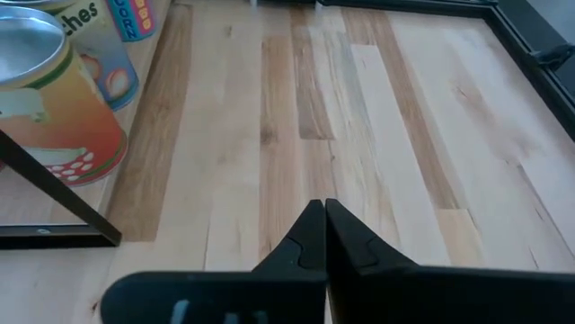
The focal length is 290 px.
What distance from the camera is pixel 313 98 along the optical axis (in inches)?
14.27

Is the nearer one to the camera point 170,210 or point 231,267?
point 231,267

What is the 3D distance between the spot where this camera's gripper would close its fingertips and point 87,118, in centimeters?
16.9

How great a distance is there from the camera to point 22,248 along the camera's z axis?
0.757 feet

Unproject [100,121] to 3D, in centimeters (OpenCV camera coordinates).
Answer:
(-13.2, -3.0, 20.0)

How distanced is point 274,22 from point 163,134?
0.834 feet

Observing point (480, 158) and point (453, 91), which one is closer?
point (480, 158)

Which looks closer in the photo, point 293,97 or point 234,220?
point 234,220

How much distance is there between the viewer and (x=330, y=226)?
3.28 inches

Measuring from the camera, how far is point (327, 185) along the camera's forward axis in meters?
0.296

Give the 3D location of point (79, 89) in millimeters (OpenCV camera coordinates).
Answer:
(-127, -45, 174)

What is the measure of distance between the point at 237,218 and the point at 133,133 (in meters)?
0.147

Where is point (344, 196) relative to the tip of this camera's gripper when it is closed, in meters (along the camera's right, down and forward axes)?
(0.044, 0.013, 0.182)

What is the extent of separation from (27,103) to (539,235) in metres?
0.427

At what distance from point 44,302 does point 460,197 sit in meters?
0.379

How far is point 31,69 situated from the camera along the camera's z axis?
0.146 metres

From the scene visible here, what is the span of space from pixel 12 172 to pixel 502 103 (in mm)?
542

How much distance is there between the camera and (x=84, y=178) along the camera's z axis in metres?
0.212

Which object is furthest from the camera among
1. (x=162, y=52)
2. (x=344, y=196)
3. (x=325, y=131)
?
(x=162, y=52)

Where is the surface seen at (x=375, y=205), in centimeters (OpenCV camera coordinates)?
(8.5, 4.1, 28.9)

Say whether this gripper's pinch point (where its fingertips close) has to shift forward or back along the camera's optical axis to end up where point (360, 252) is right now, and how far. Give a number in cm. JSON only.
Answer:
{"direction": "back", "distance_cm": 4.3}

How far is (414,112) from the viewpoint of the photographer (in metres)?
0.369

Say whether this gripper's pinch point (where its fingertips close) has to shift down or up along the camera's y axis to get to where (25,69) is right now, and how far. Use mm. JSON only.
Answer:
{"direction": "up", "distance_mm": 68}

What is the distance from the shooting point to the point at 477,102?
15.52 inches

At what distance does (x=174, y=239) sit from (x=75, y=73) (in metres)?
0.145

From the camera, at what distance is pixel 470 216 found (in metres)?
0.294

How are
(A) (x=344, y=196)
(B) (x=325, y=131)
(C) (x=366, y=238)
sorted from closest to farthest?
(C) (x=366, y=238)
(A) (x=344, y=196)
(B) (x=325, y=131)
